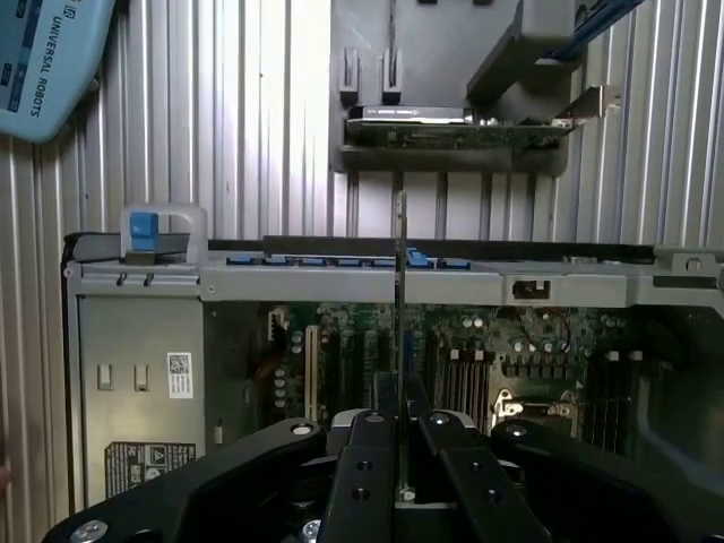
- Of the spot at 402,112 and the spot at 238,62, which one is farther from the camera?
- The spot at 238,62 is the more distant one.
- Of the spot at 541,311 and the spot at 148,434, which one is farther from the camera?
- The spot at 541,311 is the more distant one.
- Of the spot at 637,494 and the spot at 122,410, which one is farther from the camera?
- The spot at 122,410 is the more distant one.
